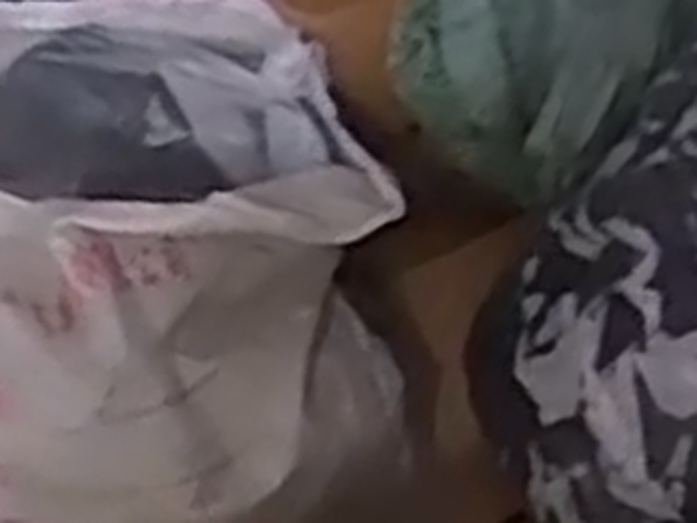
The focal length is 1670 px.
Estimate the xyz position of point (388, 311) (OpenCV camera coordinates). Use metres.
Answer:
(0.039, 0.051, 1.732)

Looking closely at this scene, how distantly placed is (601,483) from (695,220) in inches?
10.06

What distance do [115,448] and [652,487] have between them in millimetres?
484

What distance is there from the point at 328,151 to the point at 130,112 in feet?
0.66

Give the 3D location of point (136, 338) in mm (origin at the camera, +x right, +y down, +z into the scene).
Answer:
(-193, 71, 1517)

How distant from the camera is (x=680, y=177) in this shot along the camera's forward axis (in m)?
1.56

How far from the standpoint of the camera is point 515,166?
1772mm

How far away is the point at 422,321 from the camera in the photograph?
5.763 feet

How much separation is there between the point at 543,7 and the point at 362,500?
1.724 ft

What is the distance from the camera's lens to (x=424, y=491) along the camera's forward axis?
176.2cm

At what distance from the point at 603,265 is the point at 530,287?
9.8cm

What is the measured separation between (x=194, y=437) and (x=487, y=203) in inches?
17.27

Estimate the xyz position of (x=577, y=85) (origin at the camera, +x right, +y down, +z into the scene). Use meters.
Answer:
(0.226, -0.177, 1.734)

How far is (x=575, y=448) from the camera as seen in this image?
1610 mm

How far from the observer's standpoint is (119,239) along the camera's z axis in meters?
1.56

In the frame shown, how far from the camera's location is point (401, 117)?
172.7 centimetres

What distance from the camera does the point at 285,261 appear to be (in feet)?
5.46

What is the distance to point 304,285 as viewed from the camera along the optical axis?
1731 millimetres
